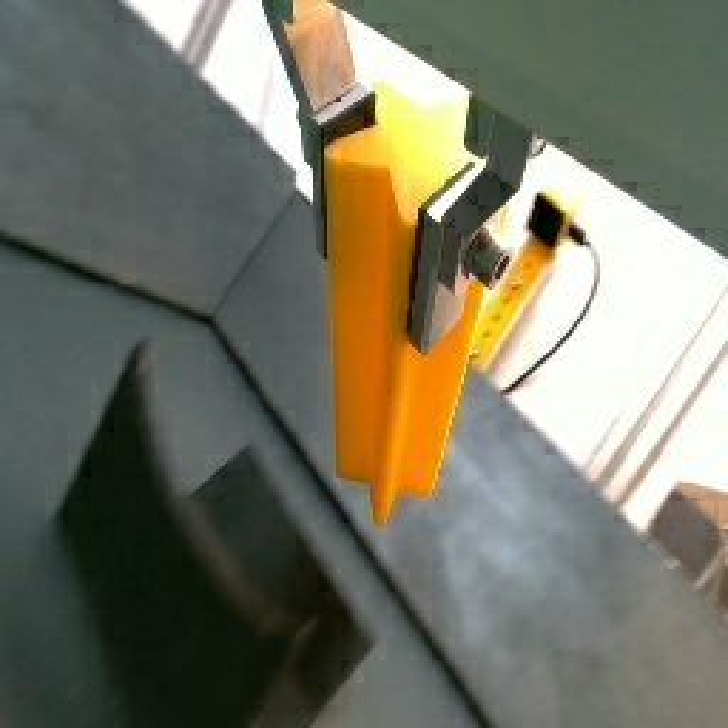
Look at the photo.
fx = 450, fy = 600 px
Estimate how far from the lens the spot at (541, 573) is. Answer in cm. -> 37.0 cm
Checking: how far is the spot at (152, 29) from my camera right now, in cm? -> 44.3 cm
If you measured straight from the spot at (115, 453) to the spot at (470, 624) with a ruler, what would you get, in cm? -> 27.6 cm
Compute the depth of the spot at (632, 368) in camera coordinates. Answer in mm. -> 500 mm
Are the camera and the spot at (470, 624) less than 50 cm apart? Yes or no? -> Yes
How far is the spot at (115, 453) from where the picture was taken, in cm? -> 19.0 cm
